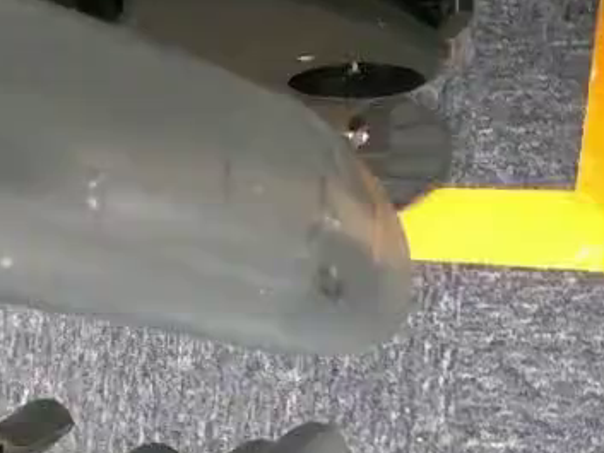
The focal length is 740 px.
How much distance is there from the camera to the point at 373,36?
23.3 cm

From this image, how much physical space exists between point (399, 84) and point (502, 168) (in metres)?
0.37

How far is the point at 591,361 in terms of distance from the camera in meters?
0.62

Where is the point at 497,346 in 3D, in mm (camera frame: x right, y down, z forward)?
(152, 97, 634)

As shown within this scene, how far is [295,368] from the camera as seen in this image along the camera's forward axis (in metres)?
0.67

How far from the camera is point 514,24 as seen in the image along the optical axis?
65.2 cm

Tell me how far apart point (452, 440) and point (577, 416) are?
94 mm

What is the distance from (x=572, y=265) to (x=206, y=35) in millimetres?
484

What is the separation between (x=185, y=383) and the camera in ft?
2.25

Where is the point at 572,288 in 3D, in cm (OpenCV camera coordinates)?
(20.5, 4.9, 62.6)

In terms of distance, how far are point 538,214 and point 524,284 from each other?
57 mm

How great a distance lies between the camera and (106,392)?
698mm

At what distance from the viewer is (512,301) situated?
634 millimetres

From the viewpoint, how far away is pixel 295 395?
665 millimetres

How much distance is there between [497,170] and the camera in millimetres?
646

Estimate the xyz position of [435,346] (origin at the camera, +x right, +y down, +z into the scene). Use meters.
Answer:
(0.107, 0.100, 0.644)
